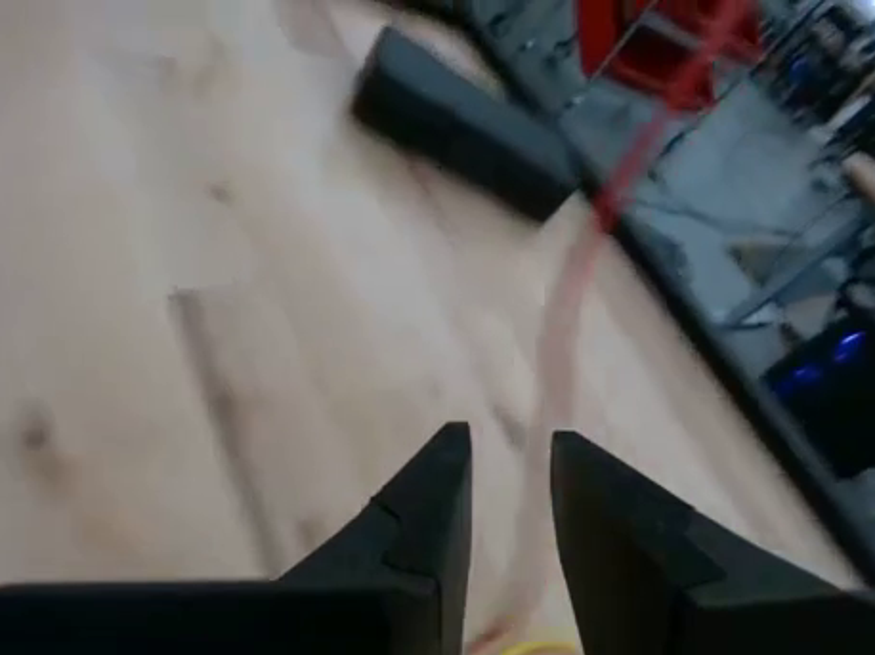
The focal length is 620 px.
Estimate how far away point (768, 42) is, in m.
3.30
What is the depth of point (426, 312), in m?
0.31
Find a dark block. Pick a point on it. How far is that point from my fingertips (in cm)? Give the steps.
Where the fingertips would meet: pixel (515, 452), depth ≈ 10.9 cm
Dark block: pixel (421, 105), depth ≈ 38.4 cm
Ahead = object depth - fingertip depth = 38.4 - 10.9 = 27.5 cm
Right of the fingertips ≈ -3.2 cm
Down from the fingertips ≈ -16.9 cm
Straight-line distance = sqrt(ahead^2 + right^2 + down^2) = sqrt(27.5^2 + (-3.2)^2 + (-16.9)^2) = 32.4 cm
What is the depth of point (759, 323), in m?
2.77
